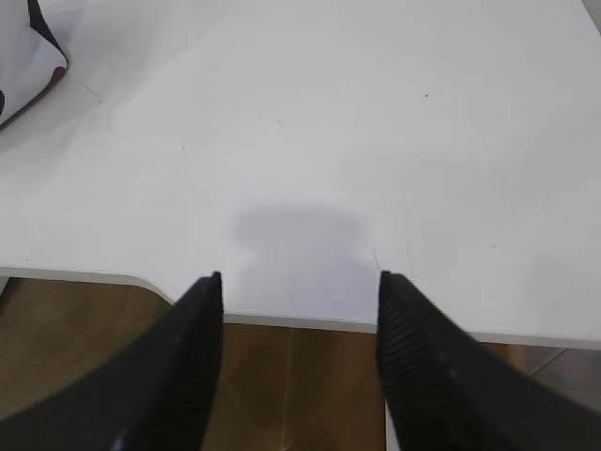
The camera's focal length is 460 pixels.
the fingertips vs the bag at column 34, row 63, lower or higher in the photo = lower
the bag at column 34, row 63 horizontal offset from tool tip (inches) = 9.7 to the left
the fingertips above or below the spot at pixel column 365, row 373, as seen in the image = above
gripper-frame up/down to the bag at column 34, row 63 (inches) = 0.6 up
